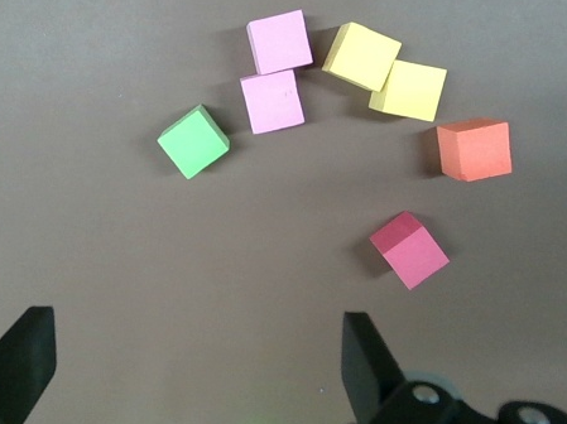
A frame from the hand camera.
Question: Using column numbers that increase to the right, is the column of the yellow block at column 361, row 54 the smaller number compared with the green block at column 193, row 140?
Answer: No.

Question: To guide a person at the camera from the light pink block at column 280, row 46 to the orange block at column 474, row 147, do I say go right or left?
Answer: Right.

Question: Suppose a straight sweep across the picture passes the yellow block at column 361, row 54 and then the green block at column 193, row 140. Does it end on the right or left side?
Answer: Left.

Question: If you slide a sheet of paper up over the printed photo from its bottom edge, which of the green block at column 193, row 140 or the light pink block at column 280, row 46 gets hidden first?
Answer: The green block.

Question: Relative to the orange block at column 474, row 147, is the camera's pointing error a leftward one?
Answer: Yes.

